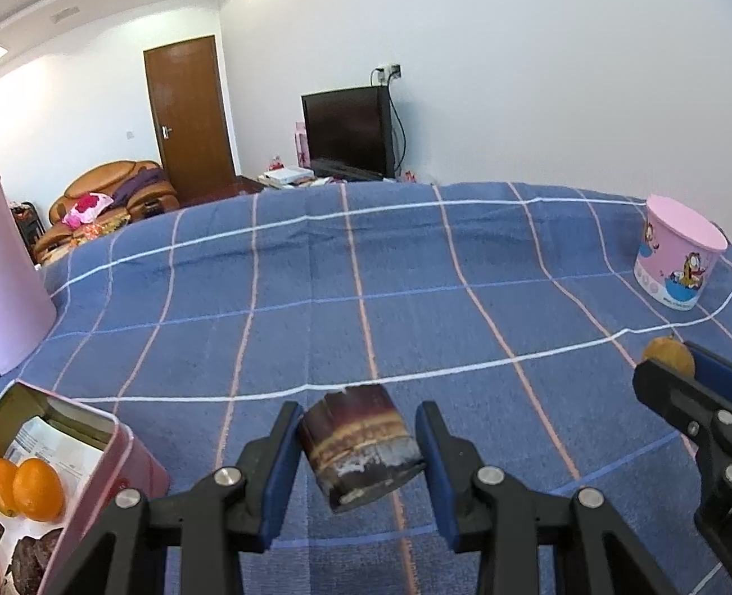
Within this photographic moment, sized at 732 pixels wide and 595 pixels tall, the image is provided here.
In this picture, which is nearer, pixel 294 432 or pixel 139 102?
pixel 294 432

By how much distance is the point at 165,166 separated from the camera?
131.39 inches

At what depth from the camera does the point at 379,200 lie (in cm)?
31.5

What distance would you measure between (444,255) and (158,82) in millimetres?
4265

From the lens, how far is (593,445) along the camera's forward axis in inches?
5.56

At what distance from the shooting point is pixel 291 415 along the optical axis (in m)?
0.103

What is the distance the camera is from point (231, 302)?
0.277 m

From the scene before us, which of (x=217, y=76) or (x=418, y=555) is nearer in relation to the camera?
(x=418, y=555)

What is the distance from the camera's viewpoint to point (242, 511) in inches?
2.52

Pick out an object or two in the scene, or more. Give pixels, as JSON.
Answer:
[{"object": "open pink tin", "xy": [32, 502]}]

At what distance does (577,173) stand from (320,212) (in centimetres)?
98.6

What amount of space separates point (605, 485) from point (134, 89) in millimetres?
4461

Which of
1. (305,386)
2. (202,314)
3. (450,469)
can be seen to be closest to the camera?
(450,469)

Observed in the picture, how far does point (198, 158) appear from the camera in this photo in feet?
11.692

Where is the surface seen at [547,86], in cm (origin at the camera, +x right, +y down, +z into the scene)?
(58.3, -69.4, 84.5)

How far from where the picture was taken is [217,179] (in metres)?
3.824

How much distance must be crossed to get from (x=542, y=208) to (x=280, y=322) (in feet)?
0.900

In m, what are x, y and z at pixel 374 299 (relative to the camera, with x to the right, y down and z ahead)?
(0.007, 0.002, 0.270)
